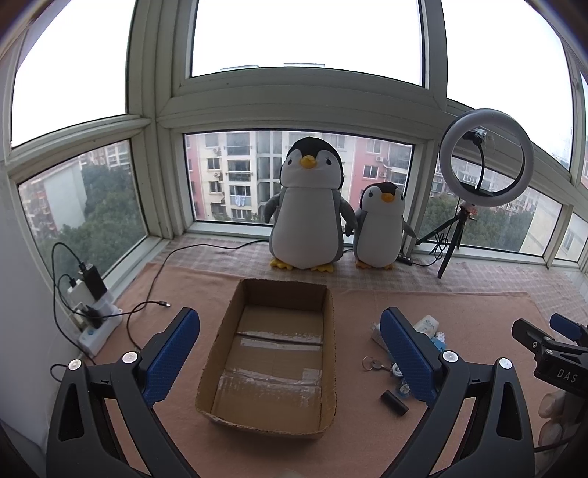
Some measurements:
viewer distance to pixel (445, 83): 0.338 m.
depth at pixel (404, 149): 0.500 m.
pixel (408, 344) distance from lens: 0.077 m.
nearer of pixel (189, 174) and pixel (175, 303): Pixel (175, 303).
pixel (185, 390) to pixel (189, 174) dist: 0.577 m.
